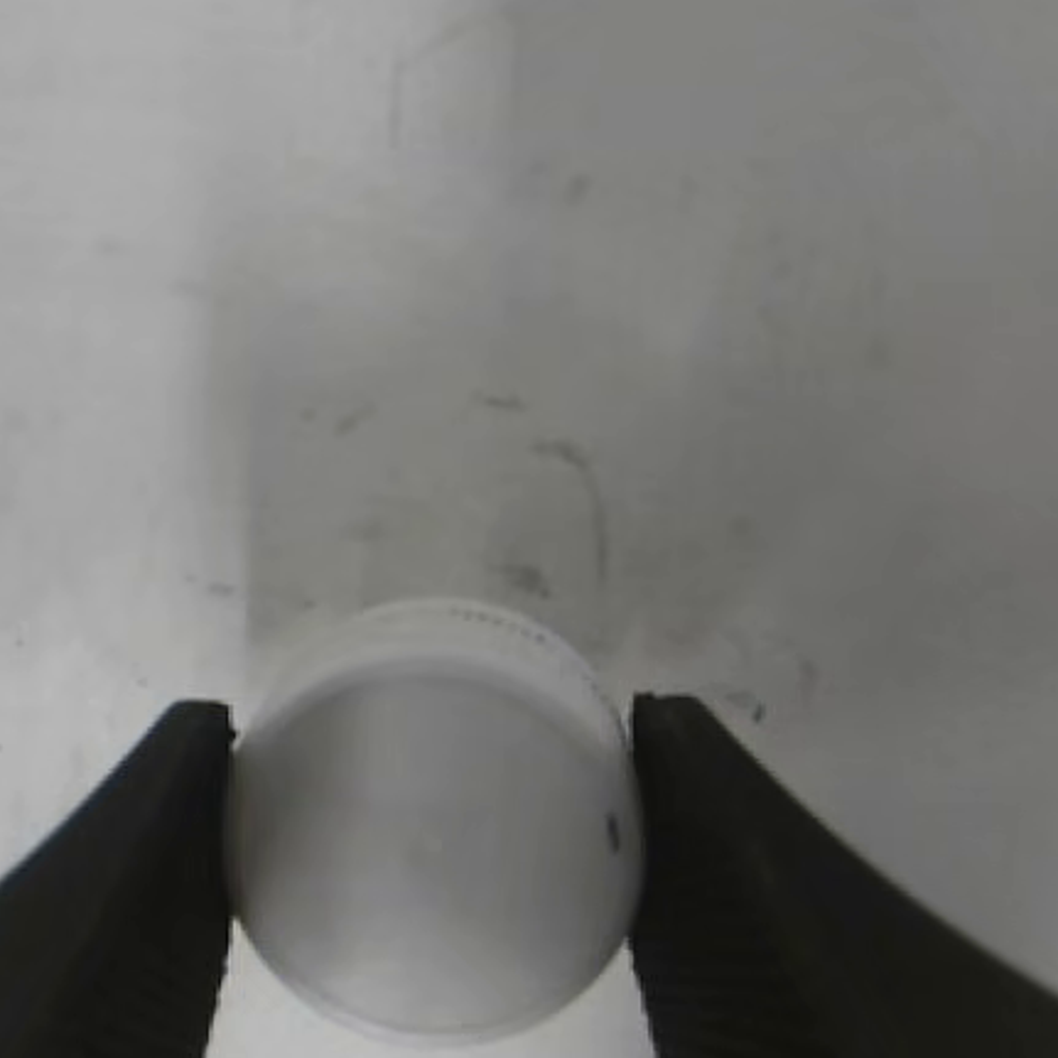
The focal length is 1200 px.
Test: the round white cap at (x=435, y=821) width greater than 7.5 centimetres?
no
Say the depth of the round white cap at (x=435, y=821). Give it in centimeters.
about 10.8 centimetres
